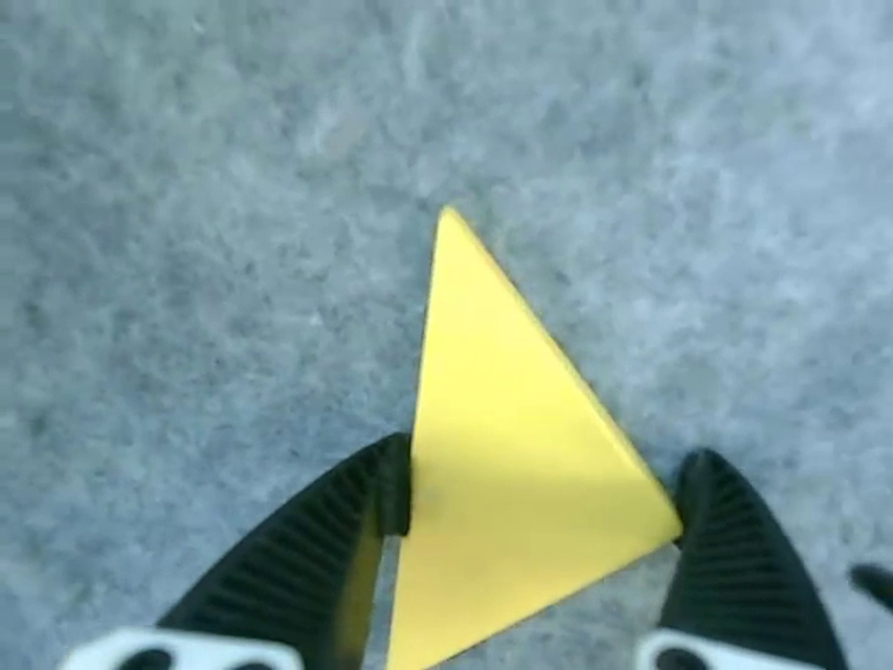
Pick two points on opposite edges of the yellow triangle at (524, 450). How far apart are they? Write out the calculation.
Real size: about 4.1 cm
Edges: (413, 438), (644, 465)
Size in pixels = sqrt((644 - 413)^2 + (465 - 438)^2) = 233 px
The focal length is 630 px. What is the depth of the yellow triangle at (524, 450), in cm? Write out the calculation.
Depth = focal length * real size / size in pixels = 630 * 4.1 / 233 = 11.1 cm
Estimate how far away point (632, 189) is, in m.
0.102
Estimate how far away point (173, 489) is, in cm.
12.7
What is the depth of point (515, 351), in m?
0.109
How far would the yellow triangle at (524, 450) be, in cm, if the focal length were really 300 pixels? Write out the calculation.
Depth = focal length * real size / size in pixels = 300 * 4.1 / 233 = 5.3 cm
